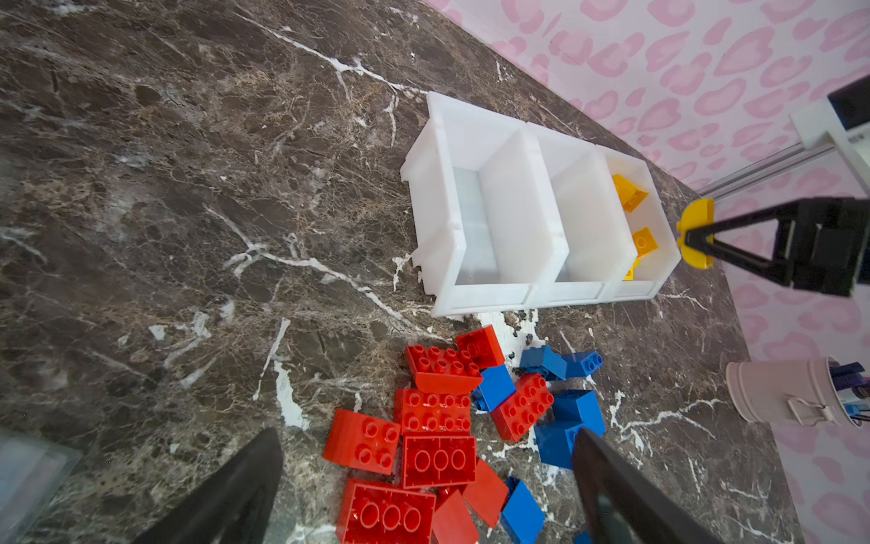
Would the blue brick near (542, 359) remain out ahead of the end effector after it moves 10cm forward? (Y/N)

Y.

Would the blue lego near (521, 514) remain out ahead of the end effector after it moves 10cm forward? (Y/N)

N.

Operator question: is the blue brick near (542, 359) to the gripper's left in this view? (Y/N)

N.

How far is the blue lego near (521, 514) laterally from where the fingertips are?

That's 8cm to the right.

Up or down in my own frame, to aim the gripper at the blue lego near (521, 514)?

In the end effector's frame, the vertical direction toward the blue lego near (521, 514) is down.

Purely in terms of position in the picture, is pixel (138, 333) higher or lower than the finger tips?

Pixel (138, 333) is higher in the picture.

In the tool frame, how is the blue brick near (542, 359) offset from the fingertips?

It's 12cm to the right, 12cm down and 17cm forward in the gripper's frame.

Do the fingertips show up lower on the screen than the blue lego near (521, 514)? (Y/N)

N.

